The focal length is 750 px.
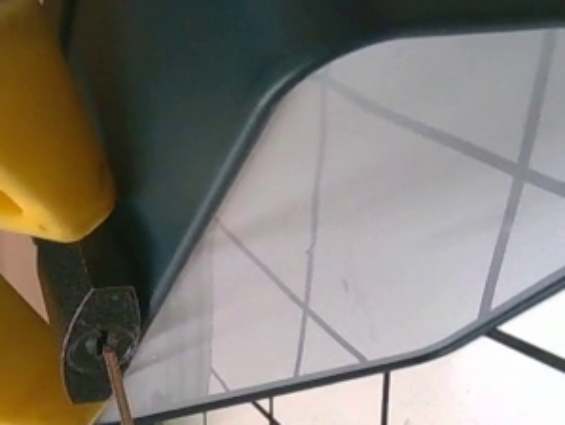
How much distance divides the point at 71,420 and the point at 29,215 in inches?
2.21

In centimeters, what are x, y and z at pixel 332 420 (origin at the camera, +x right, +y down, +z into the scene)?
(2.2, 9.1, 33.0)

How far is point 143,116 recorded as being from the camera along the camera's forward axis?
0.110m

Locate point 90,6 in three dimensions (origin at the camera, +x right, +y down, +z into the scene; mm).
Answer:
(-32, -34, 124)

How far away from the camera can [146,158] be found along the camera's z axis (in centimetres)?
11.1

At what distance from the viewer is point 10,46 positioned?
0.111 meters

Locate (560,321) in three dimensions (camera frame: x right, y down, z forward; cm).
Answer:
(7.4, 3.0, 21.4)

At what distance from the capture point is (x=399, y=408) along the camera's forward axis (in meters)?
0.285

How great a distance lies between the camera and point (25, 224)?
113 millimetres

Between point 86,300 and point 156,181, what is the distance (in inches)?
1.01

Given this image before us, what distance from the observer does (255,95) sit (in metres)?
0.081

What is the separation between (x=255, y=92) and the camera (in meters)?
0.081

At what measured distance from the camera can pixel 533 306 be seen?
0.221 metres

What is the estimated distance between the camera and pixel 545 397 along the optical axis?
220mm
